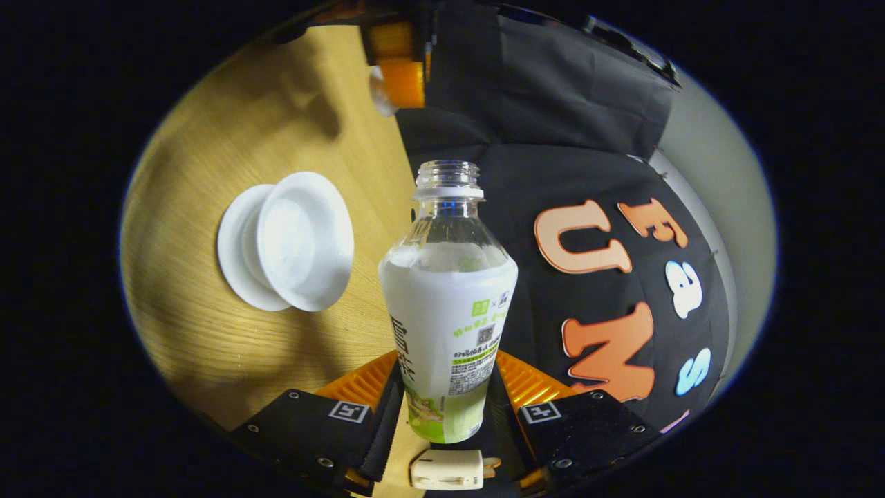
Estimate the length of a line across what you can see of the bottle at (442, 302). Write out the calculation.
True span ~ 5.1 cm
Edges: (389, 314), (515, 286)
Span in the image = sqrt((515 - 389)**2 + (314 - 286)**2) = 129 px
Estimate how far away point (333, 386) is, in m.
0.08
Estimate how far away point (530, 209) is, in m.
0.69
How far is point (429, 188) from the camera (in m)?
0.09
